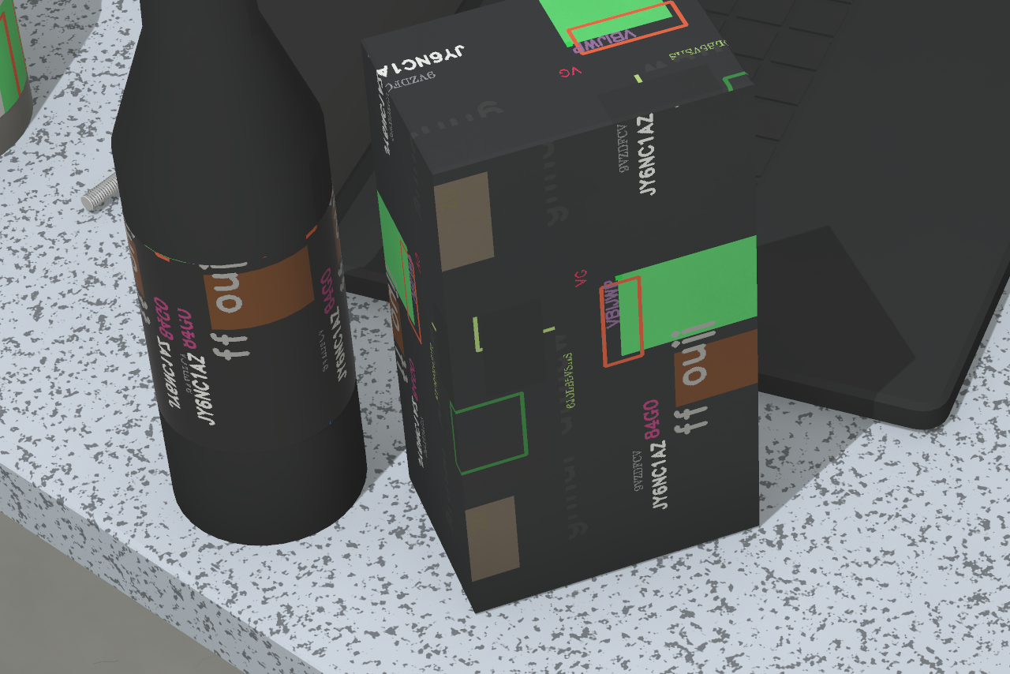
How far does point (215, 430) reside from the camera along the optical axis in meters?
1.01

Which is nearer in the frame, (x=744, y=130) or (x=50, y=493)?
(x=744, y=130)

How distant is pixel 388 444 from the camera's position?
42.17 inches

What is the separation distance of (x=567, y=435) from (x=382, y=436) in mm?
108

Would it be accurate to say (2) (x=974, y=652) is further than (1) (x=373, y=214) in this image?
No

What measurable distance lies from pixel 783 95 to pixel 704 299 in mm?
211

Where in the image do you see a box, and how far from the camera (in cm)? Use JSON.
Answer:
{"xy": [570, 282], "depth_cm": 94.2}

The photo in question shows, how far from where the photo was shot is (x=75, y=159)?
1.18 metres

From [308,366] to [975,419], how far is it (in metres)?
0.21

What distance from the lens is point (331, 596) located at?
1.03 m

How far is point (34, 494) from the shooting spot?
107.4cm

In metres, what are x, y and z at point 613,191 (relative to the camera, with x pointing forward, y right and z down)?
(0.926, 0.029, -0.039)

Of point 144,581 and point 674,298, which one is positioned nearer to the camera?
point 674,298

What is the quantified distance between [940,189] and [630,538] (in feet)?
0.59

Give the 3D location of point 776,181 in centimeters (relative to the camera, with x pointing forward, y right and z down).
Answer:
(113.1, 8.9, -5.1)

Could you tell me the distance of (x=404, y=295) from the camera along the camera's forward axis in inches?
38.73

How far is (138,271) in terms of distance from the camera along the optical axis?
98.7 cm

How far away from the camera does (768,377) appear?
1070 millimetres
